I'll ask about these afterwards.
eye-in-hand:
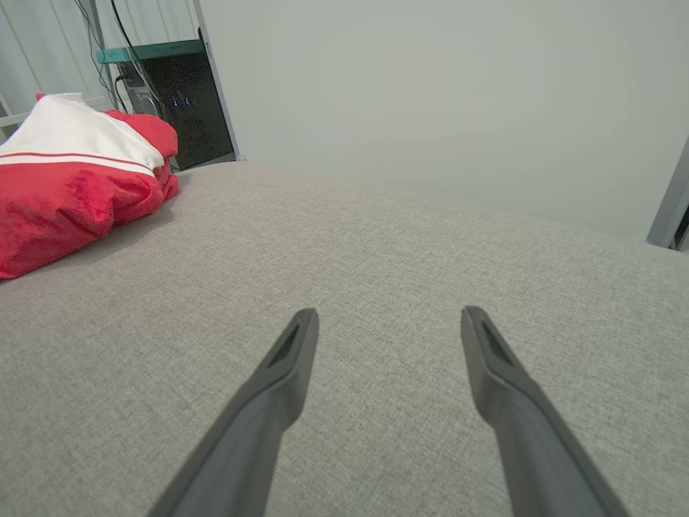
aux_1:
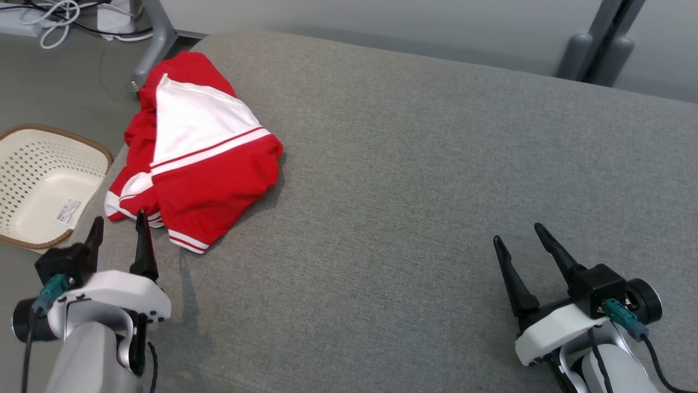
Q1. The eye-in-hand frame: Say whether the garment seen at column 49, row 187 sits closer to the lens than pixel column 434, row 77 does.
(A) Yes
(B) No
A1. (A)

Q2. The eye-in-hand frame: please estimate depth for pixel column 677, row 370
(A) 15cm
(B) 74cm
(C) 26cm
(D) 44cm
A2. (A)

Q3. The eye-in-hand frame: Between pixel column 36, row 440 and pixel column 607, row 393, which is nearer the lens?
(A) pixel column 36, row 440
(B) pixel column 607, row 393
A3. (B)

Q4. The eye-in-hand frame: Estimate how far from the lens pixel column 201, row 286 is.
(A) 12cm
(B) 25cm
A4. (B)

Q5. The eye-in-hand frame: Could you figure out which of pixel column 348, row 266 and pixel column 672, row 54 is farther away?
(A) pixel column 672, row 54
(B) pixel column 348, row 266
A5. (A)

